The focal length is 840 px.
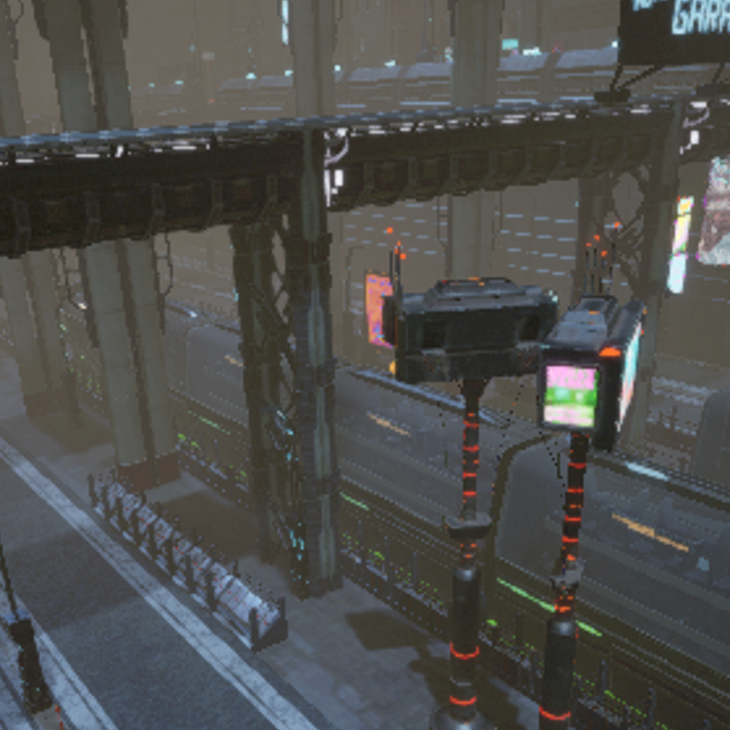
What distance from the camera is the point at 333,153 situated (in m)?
19.9

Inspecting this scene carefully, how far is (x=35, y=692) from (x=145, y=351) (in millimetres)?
13140

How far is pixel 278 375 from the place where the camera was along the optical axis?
23.1 metres

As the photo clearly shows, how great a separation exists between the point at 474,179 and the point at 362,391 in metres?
7.91

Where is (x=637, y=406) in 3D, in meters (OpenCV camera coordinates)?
(9.48, 1.64, 30.00)

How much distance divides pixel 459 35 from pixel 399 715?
85.1 ft

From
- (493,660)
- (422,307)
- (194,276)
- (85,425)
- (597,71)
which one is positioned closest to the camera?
(422,307)

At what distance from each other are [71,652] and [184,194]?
1171cm

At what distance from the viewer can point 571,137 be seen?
24477 millimetres

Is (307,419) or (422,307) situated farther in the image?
(307,419)

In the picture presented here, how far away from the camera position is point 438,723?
1739 cm

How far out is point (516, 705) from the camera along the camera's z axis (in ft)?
59.5

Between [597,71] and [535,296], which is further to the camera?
[597,71]

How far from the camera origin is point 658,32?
2166 cm

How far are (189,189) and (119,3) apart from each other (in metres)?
11.9

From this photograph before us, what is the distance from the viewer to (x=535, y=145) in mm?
24278

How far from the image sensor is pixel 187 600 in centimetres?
2252

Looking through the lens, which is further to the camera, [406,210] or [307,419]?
[406,210]

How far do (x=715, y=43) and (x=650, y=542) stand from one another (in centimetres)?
1298

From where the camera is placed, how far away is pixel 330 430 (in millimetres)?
21540

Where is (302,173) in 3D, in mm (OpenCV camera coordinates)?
(-1453, -4114, 19458)

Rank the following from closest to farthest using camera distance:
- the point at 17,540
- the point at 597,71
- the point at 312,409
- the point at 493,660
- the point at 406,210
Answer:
the point at 493,660
the point at 312,409
the point at 17,540
the point at 597,71
the point at 406,210

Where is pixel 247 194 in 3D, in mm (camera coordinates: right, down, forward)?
(-2526, -3456, 18258)
